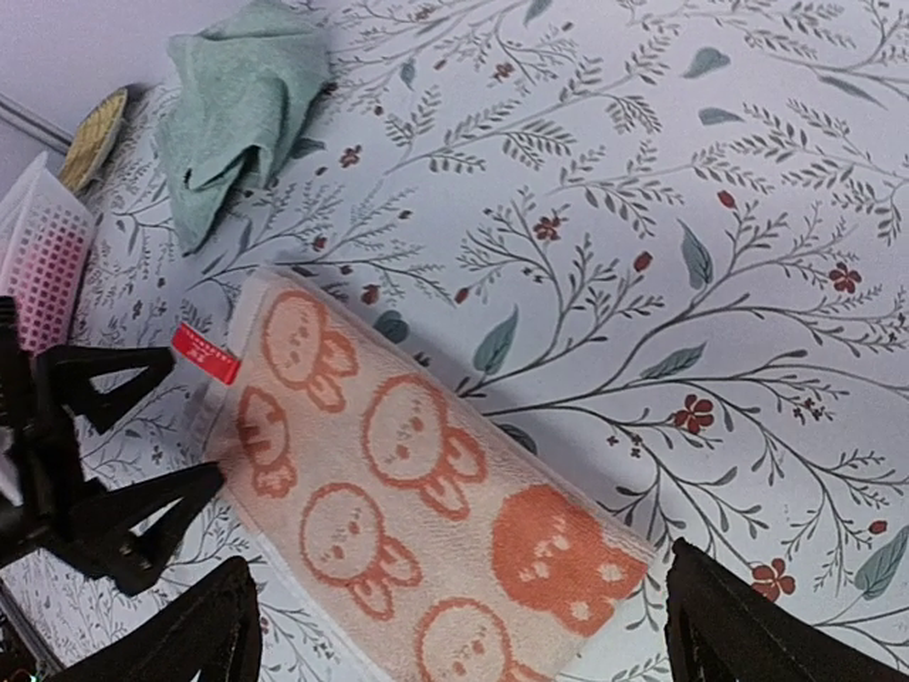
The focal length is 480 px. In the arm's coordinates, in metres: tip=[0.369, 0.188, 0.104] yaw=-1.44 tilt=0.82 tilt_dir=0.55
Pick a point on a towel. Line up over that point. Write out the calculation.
Towel: pixel (446, 553)
Spot straight below the gripper: (550, 538)
Offset right in the picture ≈ -0.044 m
Offset up in the picture ≈ -0.008 m
Picture right, in the arm's axes = (cos(yaw), sin(yaw)) = (cos(-1.44), sin(-1.44)) = (0.130, -0.991)
Picture up, in the arm's axes = (-sin(yaw), cos(yaw)) = (0.991, 0.130)
Move = offset right × picture right + offset up × picture up = -0.044 × (0.130, -0.991) + (-0.008) × (0.991, 0.130) = (-0.014, 0.043) m
New position = tip + move = (0.369, 0.188) + (-0.014, 0.043) = (0.355, 0.231) m
Distance to move = √((-0.014)² + 0.043²) = 0.045 m
Already lined up (within 0.02 m)? 0.045 ≥ 0.02, so no
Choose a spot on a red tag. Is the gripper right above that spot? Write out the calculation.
Red tag: pixel (191, 344)
Spot straight below the gripper: (550, 538)
Offset right in the picture ≈ -0.192 m
Offset up in the picture ≈ 0.093 m
Picture right, in the arm's axes = (cos(yaw), sin(yaw)) = (cos(-1.44), sin(-1.44)) = (0.130, -0.991)
Picture up, in the arm's axes = (-sin(yaw), cos(yaw)) = (0.991, 0.130)
Move = offset right × picture right + offset up × picture up = -0.192 × (0.130, -0.991) + 0.093 × (0.991, 0.130) = (0.067, 0.202) m
New position = tip + move = (0.369, 0.188) + (0.067, 0.202) = (0.436, 0.390) m
Distance to move = √(0.067² + 0.202²) = 0.213 m
Lined up (within 0.02 m)? 0.213 ≥ 0.02, so no
